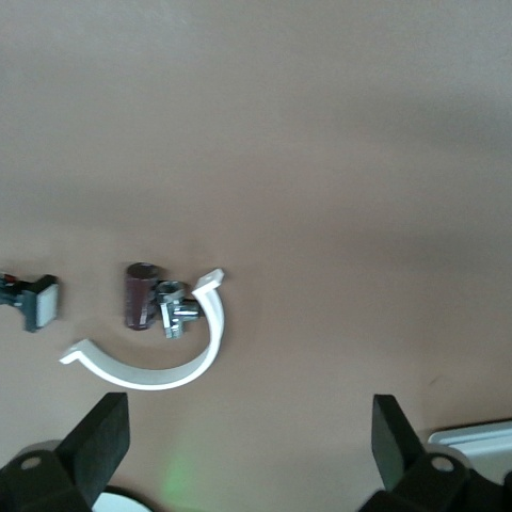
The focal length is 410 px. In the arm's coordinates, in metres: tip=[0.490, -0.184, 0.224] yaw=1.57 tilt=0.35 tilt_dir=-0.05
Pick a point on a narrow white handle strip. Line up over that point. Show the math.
Narrow white handle strip: pixel (104, 365)
Going straight down, the gripper lands at: (269, 220)
Offset right in the picture ≈ -0.180 m
Offset up in the picture ≈ -0.160 m
Picture right, in the arm's axes = (cos(yaw), sin(yaw)) = (cos(1.57), sin(1.57)) = (0.001, 1.000)
Picture up, in the arm's axes = (-sin(yaw), cos(yaw)) = (-1.000, 0.001)
Move = offset right * picture right + offset up * picture up = -0.180 * (0.001, 1.000) + (-0.160) * (-1.000, 0.001) = (0.160, -0.180) m
Goal = tip + move = (0.490, -0.184) + (0.160, -0.180) = (0.650, -0.364) m
Length of the move = sqrt(0.160^2 + (-0.180)^2) = 0.241 m
Lined up before the move (within 0.02 m)? 0.241 >= 0.02, so no
